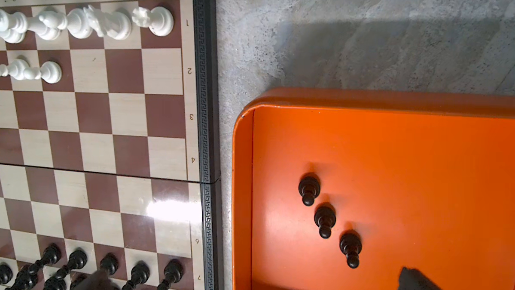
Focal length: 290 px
For someone standing behind the camera and looking the same way, is the black pawn at pixel [174, 270] to their left or right? Left
If the gripper must move toward the black pawn at pixel [174, 270], should it shift right or left in this view? Left
